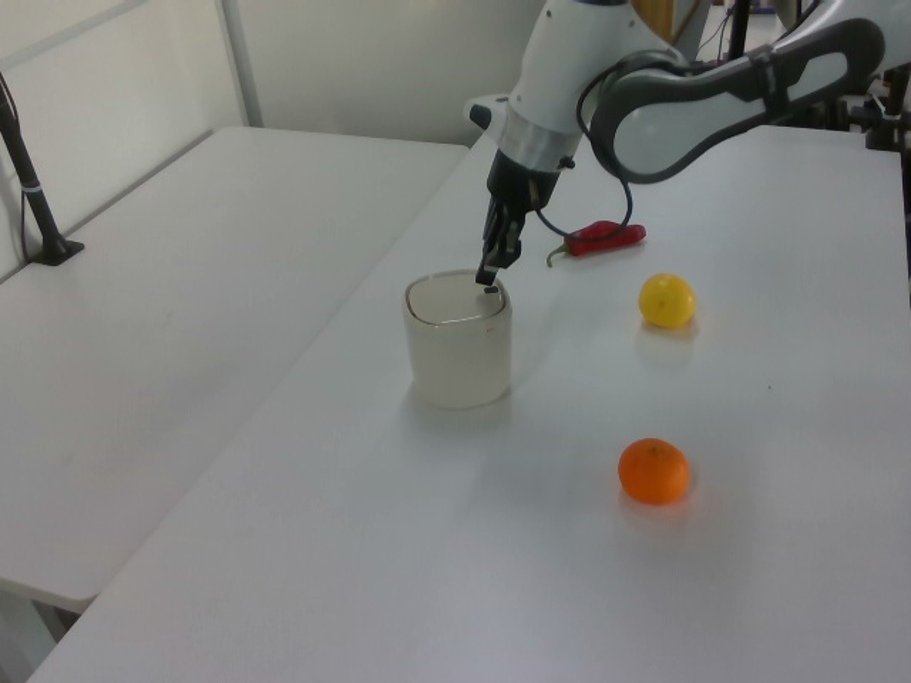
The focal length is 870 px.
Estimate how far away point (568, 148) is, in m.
0.907
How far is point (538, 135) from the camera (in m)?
0.889
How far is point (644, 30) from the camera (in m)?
0.842
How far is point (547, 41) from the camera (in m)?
0.840
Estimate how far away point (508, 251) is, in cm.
96.0
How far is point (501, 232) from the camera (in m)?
0.976
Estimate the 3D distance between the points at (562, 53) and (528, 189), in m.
0.154
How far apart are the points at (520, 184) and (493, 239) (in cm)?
9.0
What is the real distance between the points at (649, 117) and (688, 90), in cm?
4.0
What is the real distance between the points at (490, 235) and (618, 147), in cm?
23.8
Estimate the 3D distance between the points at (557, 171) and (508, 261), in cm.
11.3
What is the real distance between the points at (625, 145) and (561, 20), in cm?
14.2
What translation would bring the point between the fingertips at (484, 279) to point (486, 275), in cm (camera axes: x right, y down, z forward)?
0.1, -0.4, -2.2
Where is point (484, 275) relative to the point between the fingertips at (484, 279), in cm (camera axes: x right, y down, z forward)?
-0.1, -0.4, -2.2
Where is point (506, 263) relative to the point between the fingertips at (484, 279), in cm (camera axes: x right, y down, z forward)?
2.2, -1.3, -6.5
